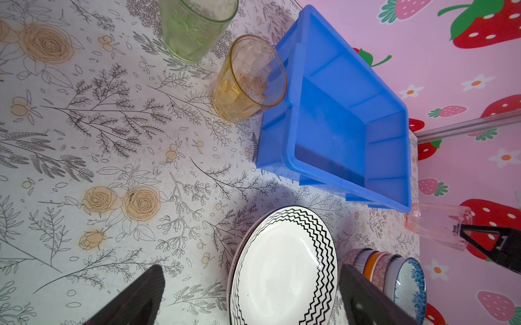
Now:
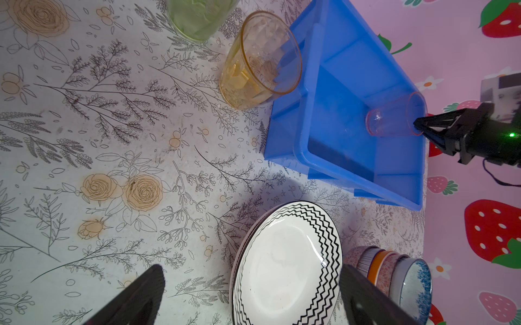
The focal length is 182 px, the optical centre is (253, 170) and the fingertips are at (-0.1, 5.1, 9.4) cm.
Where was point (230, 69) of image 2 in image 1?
[222, 86]
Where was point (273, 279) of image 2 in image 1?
[270, 285]
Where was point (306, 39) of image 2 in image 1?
[289, 57]
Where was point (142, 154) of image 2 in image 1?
[140, 167]
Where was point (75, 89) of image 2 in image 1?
[78, 109]
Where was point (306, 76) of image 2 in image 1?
[290, 90]
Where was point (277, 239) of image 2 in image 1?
[272, 244]
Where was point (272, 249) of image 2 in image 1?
[267, 254]
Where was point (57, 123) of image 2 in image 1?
[61, 140]
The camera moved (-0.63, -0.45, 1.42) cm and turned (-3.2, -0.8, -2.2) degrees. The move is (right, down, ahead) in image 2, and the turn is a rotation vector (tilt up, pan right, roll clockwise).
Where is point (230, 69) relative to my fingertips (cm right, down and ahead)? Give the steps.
Match in image 1: (222, 86)
Lens distortion: small
With the camera's turn undone = (222, 86) rotated by (3.2, 0.8, 2.2) degrees = (227, 72)
Disparity in x = 227 - 230 = -3 px, too small to triangulate
Depth ≈ 21.1 cm
Right of the camera ≈ -2.6 cm
Down from the camera ≈ -10.9 cm
From the fingertips = (right, down, depth) - fingertips = (-2.6, -10.9, 21.1) - (-0.1, 5.1, 9.4) = (-2.5, -16.0, 11.7) cm
Is that point where the fingertips would close? no
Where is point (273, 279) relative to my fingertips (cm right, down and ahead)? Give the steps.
Match in image 1: (270, 285)
Lens distortion: small
With the camera's turn undone = (270, 285) rotated by (3.2, 0.8, 2.2) degrees = (268, 272)
Disparity in y = 272 - 279 = -7 px, too small to triangulate
Depth ≈ 27.9 cm
Right of the camera ≈ 3.0 cm
Down from the camera ≈ 15.7 cm
From the fingertips = (right, down, depth) - fingertips = (3.0, 15.7, 27.9) - (-0.1, 5.1, 9.4) = (3.1, 10.6, 18.5) cm
Is that point where the fingertips would close? no
